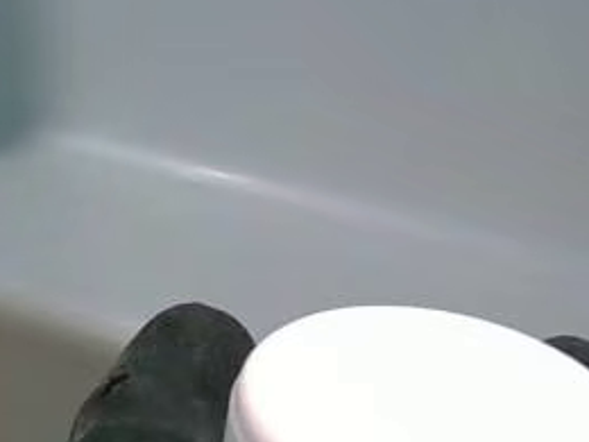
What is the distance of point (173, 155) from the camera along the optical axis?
24.7 centimetres

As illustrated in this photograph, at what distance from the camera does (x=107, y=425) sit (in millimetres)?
69

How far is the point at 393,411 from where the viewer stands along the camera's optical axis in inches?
2.39

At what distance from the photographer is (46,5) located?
0.819 ft

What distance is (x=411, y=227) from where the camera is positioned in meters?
0.218

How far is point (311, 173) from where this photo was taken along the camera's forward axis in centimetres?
23.0

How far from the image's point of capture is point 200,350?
0.081m

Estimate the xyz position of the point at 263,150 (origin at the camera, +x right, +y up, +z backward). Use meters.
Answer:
(-0.008, 0.017, -0.234)

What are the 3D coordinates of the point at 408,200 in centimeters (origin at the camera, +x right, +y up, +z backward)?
(2.7, 0.4, -21.8)

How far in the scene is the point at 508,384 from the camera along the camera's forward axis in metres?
0.066

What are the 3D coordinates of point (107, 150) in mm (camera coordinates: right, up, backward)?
(-51, 19, -255)

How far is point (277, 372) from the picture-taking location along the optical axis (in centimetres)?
6.4
